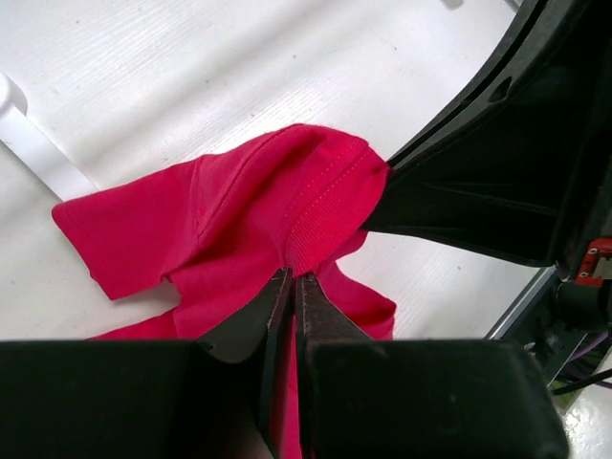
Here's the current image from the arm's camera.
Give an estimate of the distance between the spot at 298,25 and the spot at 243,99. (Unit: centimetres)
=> 11.5 centimetres.
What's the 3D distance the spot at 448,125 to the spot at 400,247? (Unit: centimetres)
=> 28.6 centimetres.
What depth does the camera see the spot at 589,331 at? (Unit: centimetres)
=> 39.4 centimetres.
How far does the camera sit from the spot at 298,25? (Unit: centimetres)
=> 42.3 centimetres.
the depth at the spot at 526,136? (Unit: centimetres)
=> 11.7 centimetres.
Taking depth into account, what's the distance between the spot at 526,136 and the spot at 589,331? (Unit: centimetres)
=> 38.4 centimetres.
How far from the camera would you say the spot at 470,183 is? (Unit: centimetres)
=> 13.4 centimetres.
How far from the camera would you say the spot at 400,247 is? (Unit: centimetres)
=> 40.7 centimetres.
